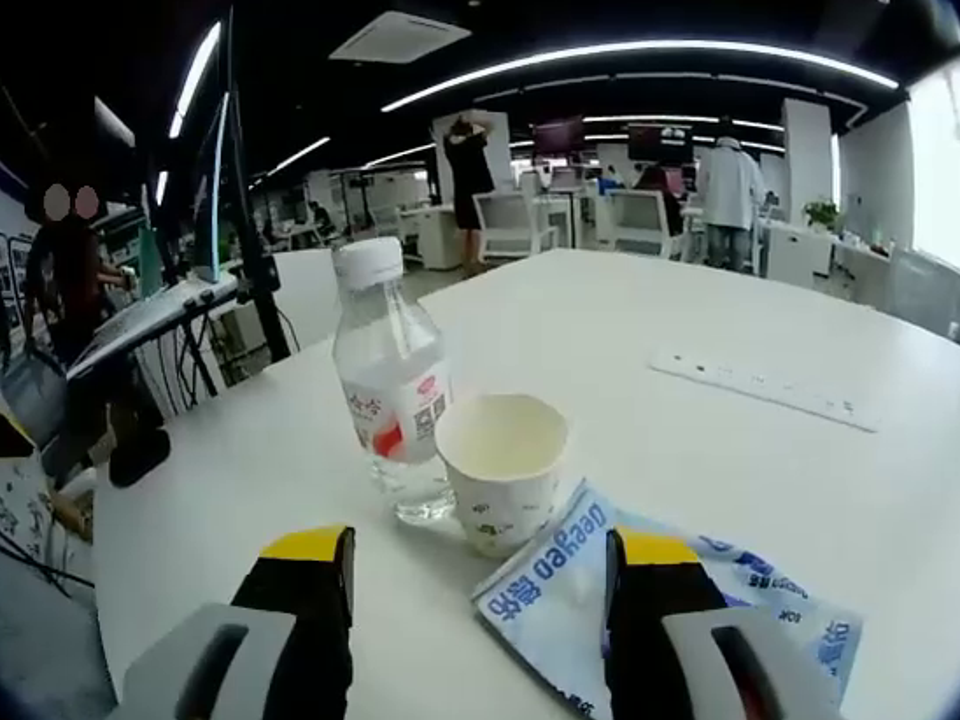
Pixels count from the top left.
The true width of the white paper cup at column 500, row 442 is 2.1 in.
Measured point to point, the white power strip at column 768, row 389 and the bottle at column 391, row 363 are 15.0 in apart.
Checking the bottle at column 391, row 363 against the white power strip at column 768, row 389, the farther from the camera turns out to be the white power strip.
